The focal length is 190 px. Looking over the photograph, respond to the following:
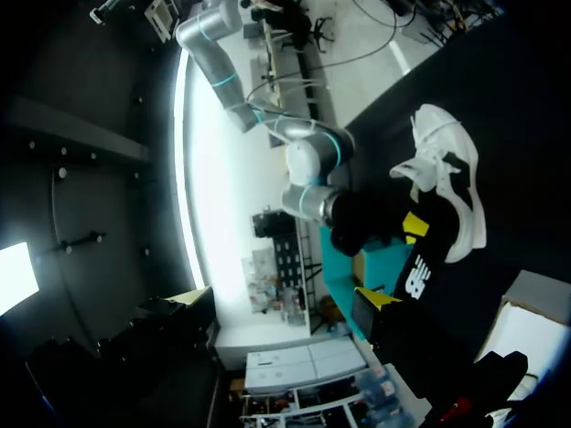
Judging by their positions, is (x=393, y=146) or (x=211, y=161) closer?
(x=393, y=146)

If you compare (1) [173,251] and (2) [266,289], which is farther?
(2) [266,289]

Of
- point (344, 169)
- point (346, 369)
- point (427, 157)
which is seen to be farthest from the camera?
point (346, 369)

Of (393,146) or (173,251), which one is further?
(173,251)

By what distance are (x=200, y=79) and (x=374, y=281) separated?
4.26 metres

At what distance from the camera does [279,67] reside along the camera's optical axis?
313.6 centimetres

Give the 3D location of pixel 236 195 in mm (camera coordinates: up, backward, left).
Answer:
(318, -3177, 824)

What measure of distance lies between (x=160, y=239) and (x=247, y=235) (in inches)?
61.99

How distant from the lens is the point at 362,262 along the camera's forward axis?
0.73 m

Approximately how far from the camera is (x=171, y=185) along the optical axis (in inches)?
103.39

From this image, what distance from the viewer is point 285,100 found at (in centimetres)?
313.0

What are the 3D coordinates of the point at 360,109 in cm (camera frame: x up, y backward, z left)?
(118.1, -182.4, -83.3)

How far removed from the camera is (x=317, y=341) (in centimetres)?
288.7

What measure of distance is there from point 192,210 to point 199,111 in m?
1.88

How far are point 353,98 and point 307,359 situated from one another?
380.1 centimetres

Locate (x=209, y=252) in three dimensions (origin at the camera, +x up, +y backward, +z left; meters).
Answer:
(-0.702, -3.272, 1.389)

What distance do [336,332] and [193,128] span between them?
175.58 inches

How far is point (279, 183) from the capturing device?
3.19 metres

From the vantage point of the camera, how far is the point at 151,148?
2578 millimetres

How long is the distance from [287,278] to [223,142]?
8.352 feet

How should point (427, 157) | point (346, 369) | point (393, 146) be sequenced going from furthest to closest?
1. point (346, 369)
2. point (393, 146)
3. point (427, 157)

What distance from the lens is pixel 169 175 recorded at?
2.63m

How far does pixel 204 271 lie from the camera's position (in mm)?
3310
